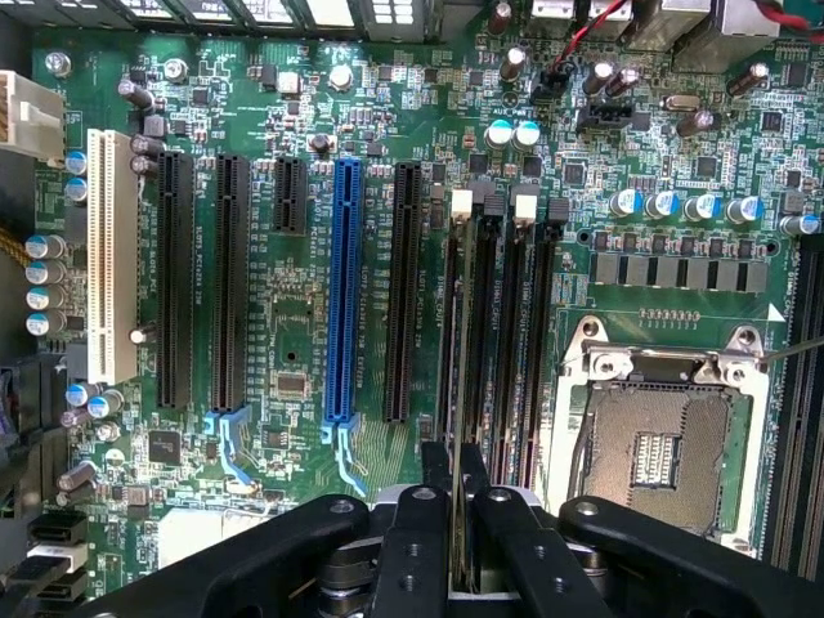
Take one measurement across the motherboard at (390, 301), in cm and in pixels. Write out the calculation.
Real size: about 27.1 cm
Opposite edges: (32, 314), (795, 287)
Apparent size = sqrt((795 - 32)^2 + (314 - 287)^2) = 763 px
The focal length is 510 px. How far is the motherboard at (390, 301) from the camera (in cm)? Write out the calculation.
Depth = focal length * real size / apparent size = 510 * 27.1 / 763 = 18.1 cm
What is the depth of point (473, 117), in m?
0.177
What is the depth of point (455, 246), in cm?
17.7
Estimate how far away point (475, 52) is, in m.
0.175
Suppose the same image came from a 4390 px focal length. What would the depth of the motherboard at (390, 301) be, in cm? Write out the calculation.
Depth = focal length * real size / apparent size = 4390 * 27.1 / 763 = 155.9 cm
